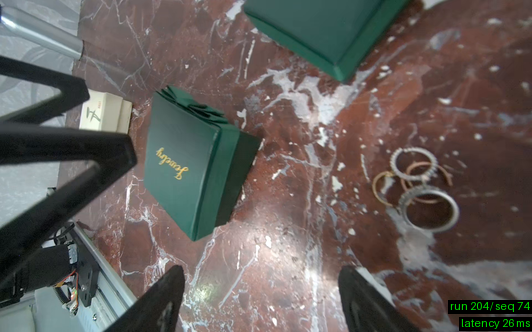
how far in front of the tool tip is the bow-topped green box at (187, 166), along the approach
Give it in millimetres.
57 mm
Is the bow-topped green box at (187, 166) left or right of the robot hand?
left
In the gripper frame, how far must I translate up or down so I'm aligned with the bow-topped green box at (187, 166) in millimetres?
up by 28 mm
